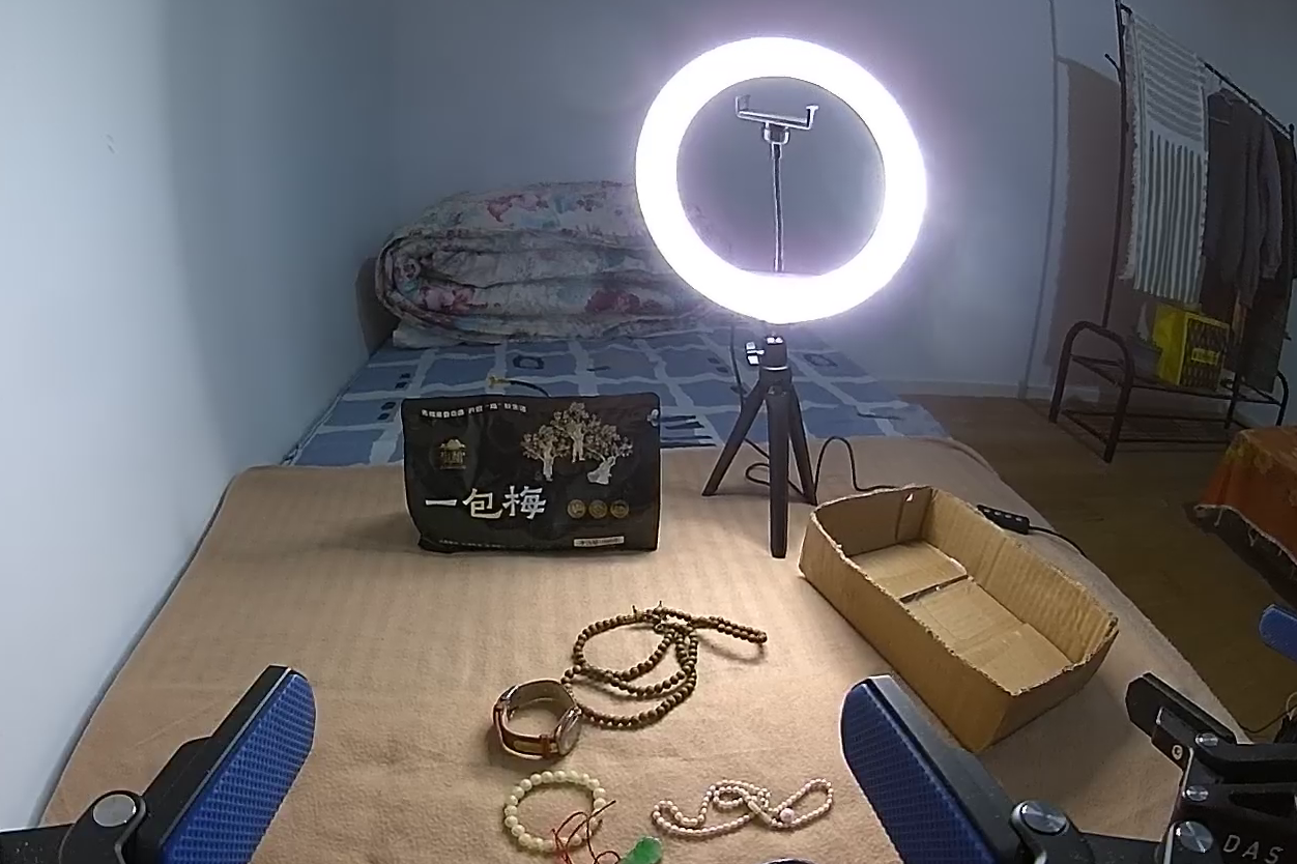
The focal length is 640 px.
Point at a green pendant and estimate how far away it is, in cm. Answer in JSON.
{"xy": [646, 854], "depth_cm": 31.7}
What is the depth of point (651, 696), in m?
0.429
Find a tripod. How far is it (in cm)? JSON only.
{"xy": [773, 395], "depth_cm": 57.3}
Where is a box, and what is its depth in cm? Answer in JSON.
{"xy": [980, 625], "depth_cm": 45.7}
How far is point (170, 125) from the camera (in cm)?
48.5
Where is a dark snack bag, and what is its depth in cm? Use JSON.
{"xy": [502, 474], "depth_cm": 57.3}
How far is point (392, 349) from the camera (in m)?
1.300
